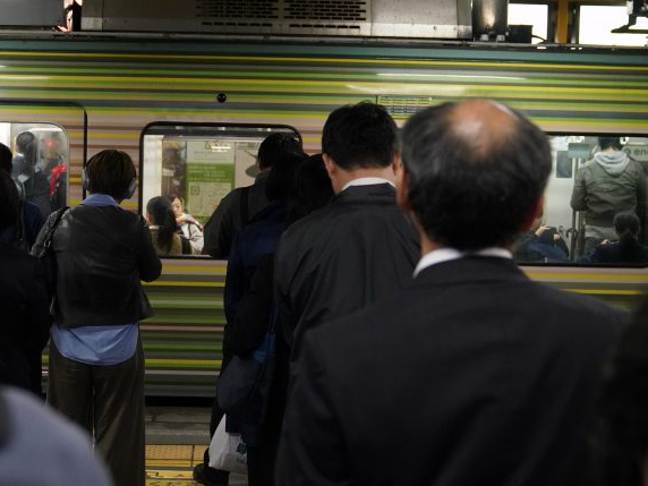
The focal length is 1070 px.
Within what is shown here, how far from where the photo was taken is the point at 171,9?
24.4 feet

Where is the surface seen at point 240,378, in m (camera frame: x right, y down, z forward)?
(-0.34, 0.55, 4.37)

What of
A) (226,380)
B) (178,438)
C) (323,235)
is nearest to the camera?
(323,235)

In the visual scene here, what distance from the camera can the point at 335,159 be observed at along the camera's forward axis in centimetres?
372

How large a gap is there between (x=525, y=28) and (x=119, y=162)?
391 cm

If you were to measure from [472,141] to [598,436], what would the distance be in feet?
3.54

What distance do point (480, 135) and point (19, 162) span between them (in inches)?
233

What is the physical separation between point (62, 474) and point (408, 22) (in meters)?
7.04

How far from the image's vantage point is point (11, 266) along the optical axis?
3.94 meters

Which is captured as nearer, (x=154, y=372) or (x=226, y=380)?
(x=226, y=380)

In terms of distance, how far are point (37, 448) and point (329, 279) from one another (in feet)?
8.55

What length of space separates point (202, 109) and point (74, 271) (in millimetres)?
2650

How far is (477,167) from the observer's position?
210 cm

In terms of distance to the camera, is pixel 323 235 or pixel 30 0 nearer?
pixel 323 235

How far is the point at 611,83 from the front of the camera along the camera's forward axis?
7.94m

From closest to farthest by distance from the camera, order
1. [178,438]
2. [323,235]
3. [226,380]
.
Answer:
[323,235], [226,380], [178,438]

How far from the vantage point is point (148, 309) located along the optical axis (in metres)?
5.55

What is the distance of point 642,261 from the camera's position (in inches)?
317

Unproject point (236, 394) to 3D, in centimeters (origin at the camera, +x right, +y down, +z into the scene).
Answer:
(-36, 61, 436)

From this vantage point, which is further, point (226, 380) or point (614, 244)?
point (614, 244)

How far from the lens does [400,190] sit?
2.27 metres

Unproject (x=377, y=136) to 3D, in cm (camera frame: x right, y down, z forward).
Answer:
(18, -36, 369)

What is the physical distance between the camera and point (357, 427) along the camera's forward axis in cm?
193
